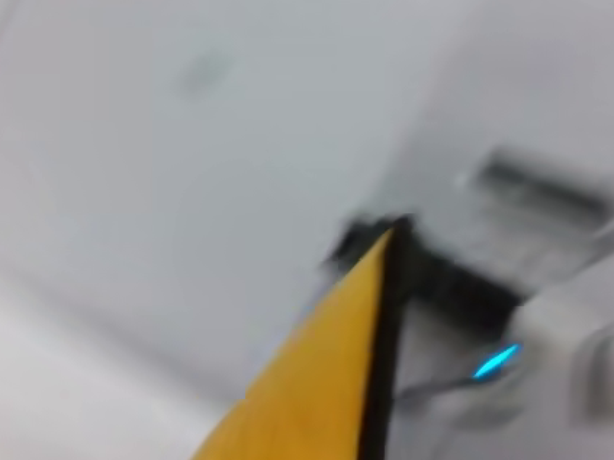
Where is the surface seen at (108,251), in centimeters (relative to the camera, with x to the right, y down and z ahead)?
(-17.8, 2.0, 78.1)

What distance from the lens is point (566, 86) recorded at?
0.811 meters

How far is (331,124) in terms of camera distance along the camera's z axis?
2.586ft

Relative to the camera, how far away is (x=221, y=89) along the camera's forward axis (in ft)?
2.520

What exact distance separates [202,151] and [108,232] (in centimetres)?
11.1

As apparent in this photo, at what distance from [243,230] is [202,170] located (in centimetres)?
6.5

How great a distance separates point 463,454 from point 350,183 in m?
0.271

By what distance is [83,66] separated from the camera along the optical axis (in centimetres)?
74.7

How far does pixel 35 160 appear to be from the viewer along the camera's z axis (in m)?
0.756

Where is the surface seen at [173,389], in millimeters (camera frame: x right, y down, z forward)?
(-122, 146, 808)

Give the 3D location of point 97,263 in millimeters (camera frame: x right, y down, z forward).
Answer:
(-187, 30, 782)

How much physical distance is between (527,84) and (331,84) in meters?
0.175

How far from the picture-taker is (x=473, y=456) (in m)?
0.840

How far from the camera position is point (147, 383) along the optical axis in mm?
802

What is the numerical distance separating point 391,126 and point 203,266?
0.689 feet

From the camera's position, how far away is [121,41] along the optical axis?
74.8 centimetres

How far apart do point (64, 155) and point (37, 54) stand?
90 millimetres

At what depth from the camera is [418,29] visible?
78.4cm
